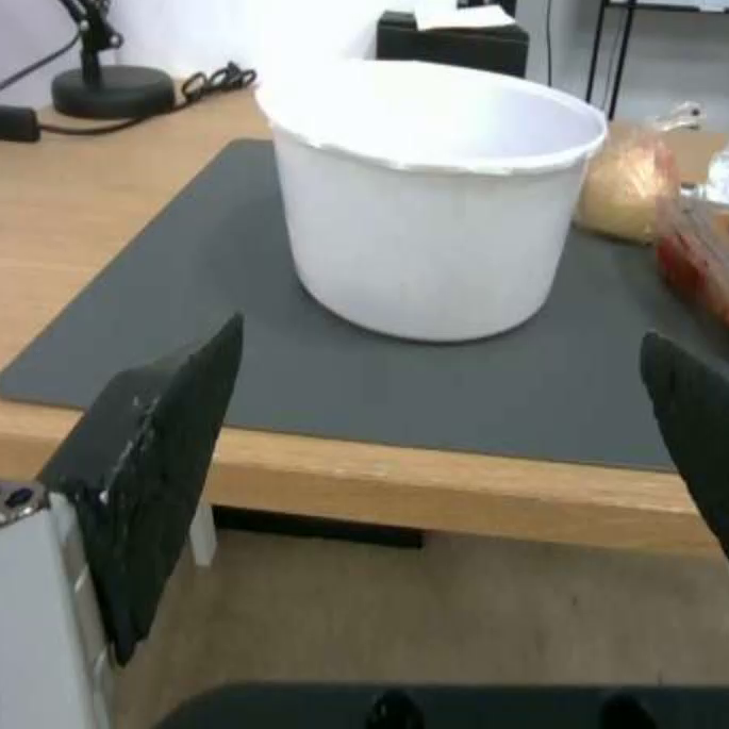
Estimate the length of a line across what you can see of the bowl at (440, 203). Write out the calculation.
Physical size ≈ 18.4 cm
Edges: (277, 178), (570, 224)
Apparent size = √((570 − 277)² + (224 − 178)²) = 297 px
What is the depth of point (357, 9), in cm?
80.1
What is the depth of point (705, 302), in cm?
36.7
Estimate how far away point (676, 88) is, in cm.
289.6
